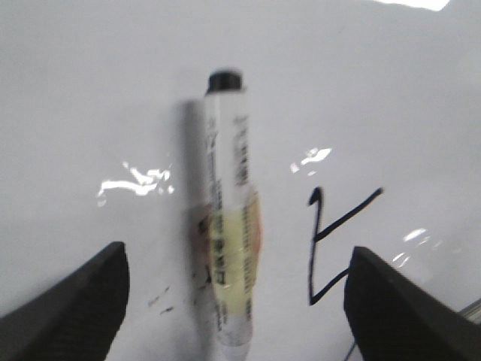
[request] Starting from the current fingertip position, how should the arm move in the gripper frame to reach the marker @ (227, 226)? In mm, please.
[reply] 4mm to the left, 2mm up and 23mm forward to get there.
